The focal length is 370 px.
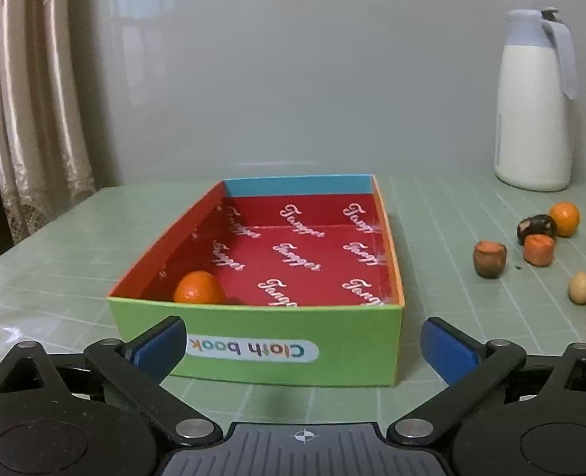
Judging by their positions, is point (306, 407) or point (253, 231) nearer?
point (306, 407)

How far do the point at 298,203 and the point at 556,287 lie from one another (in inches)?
10.54

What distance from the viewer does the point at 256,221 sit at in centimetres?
41.1

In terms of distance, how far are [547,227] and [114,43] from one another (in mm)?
758

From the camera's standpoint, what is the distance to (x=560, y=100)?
38.1 cm

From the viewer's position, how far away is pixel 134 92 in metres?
0.63

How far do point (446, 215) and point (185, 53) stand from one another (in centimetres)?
51.0

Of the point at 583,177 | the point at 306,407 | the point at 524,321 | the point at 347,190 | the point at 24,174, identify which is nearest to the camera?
the point at 306,407

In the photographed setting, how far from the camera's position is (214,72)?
0.59 metres

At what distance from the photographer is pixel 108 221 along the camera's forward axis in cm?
47.9

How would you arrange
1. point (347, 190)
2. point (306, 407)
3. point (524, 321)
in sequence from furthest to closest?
point (347, 190) → point (524, 321) → point (306, 407)

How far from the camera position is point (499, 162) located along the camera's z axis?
0.49 metres

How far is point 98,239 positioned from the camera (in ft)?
1.39

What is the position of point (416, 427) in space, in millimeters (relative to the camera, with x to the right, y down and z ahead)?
(23, 35, 61)

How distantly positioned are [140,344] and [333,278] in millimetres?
217

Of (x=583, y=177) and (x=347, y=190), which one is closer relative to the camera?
(x=347, y=190)

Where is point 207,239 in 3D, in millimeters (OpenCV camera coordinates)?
(-82, 2, 350)

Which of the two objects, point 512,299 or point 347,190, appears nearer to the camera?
point 512,299

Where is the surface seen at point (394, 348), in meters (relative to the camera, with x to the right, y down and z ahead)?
(0.051, 0.056, 0.178)

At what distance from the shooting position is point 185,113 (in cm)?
63.2

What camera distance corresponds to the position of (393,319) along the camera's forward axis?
0.17m

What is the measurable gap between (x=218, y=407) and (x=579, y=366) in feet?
0.57

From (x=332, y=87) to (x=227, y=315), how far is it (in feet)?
1.60
